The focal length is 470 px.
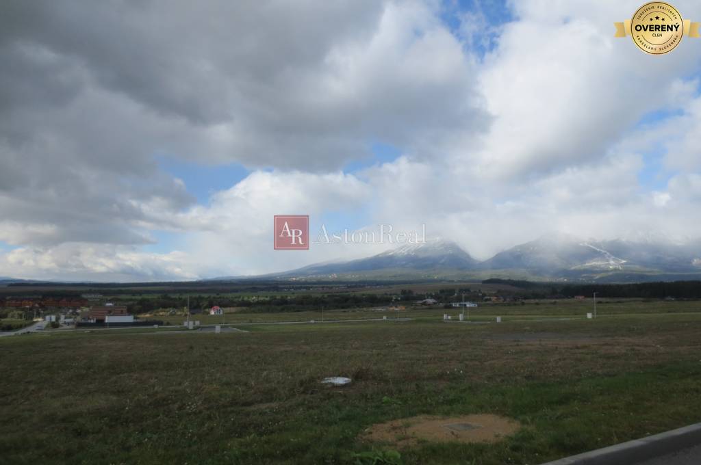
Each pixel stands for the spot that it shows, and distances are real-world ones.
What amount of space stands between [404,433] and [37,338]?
5236cm

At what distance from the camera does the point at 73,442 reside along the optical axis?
948cm

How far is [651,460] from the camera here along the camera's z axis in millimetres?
7195

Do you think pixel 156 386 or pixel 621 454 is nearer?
pixel 621 454

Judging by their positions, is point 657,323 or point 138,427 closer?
point 138,427

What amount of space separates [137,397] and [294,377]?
510cm

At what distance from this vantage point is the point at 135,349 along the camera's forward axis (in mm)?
31906

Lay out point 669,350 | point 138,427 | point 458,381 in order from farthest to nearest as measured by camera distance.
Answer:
point 669,350
point 458,381
point 138,427

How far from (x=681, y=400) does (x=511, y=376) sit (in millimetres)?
5438

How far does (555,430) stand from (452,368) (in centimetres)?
982

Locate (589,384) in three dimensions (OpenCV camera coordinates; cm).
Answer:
(646, 413, 1278)

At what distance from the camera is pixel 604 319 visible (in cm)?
5712

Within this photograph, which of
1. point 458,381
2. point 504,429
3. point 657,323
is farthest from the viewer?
point 657,323

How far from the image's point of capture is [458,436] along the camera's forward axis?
27.9 ft

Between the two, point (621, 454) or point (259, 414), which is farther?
point (259, 414)

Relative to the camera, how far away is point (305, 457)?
24.6ft

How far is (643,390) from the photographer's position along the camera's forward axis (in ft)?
38.1

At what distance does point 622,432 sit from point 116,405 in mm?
12170

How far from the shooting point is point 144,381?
17047 mm

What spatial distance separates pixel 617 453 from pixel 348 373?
11.0 meters

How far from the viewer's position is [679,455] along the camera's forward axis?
739 centimetres

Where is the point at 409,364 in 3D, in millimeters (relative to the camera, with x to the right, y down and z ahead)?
(2439, 5456, 19438)

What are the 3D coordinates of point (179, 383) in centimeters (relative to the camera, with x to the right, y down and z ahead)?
(-589, 523, 1628)
